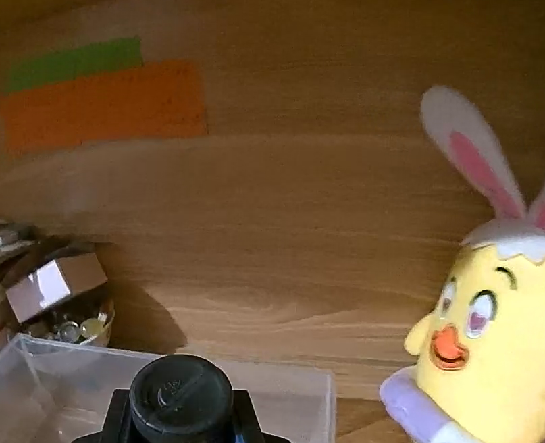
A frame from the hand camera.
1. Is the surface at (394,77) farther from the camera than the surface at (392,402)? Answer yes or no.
Yes.
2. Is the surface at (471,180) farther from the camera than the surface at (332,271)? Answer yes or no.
No.
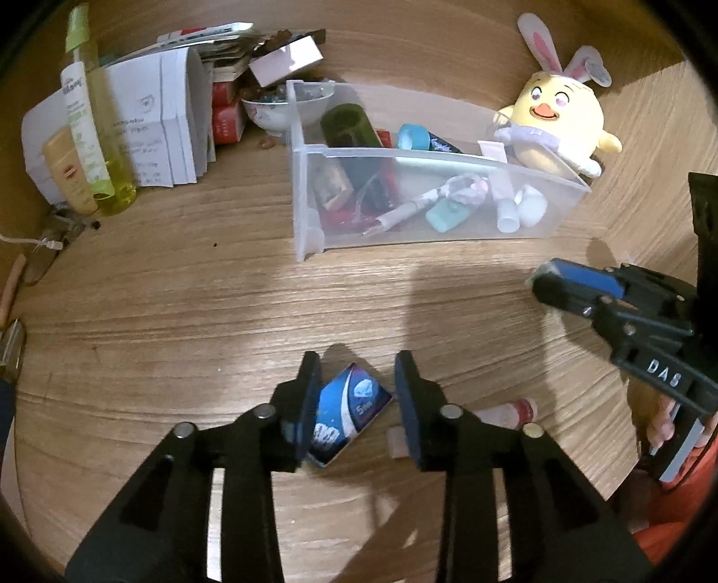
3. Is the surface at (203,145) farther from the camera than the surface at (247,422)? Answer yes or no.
Yes.
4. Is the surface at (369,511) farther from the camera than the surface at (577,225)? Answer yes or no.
No.
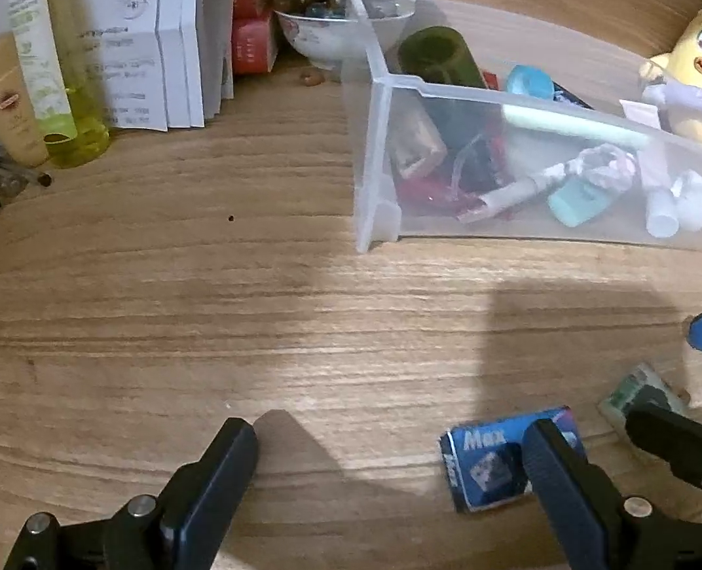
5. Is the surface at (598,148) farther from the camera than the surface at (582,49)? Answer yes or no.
No.
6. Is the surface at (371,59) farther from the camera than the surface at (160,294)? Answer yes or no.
No.
